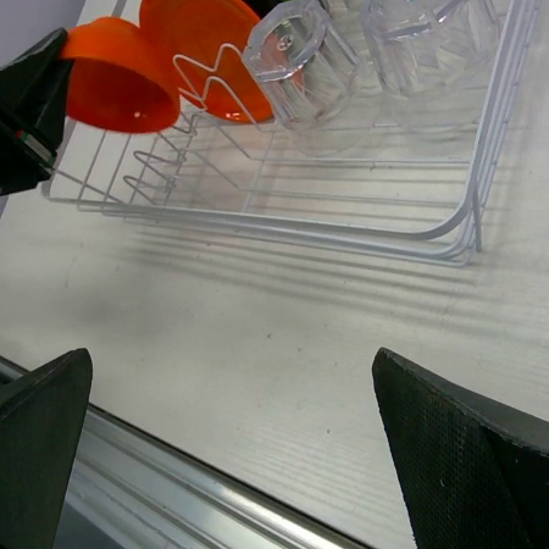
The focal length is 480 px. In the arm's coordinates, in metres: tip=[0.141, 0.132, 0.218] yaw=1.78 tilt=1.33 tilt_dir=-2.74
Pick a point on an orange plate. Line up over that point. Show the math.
Orange plate: pixel (187, 21)
Spot straight below the gripper: (429, 416)
Offset right in the image ≈ -0.120 m
Offset up in the image ≈ 0.326 m
Image right, in the arm's axes = (cos(yaw), sin(yaw)) = (cos(1.78), sin(1.78)) = (-0.208, 0.978)
Image up, in the arm's axes = (-sin(yaw), cos(yaw)) = (-0.978, -0.208)
Move = offset right × image right + offset up × image up = -0.120 × (-0.208, 0.978) + 0.326 × (-0.978, -0.208) = (-0.294, -0.185) m
Goal = tip + move = (0.141, 0.132) + (-0.294, -0.185) = (-0.153, -0.053) m
Length of the move = √((-0.294)² + (-0.185)²) = 0.347 m
Already lined up (within 0.02 m)? 0.347 ≥ 0.02, so no
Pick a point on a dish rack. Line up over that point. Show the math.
Dish rack: pixel (403, 194)
Spot straight below the gripper: (429, 416)
Offset right in the image ≈ 0.005 m (measured parallel to the ground, though from here the point appears left of the landing spot)
Offset up in the image ≈ 0.163 m
Image right, in the arm's axes = (cos(yaw), sin(yaw)) = (cos(1.78), sin(1.78)) = (-0.208, 0.978)
Image up, in the arm's axes = (-sin(yaw), cos(yaw)) = (-0.978, -0.208)
Move = offset right × image right + offset up × image up = 0.005 × (-0.208, 0.978) + 0.163 × (-0.978, -0.208) = (-0.160, -0.029) m
Goal = tip + move = (0.141, 0.132) + (-0.160, -0.029) = (-0.019, 0.103) m
Length of the move = √((-0.160)² + (-0.029)²) = 0.163 m
Already lined up (within 0.02 m)? 0.163 ≥ 0.02, so no
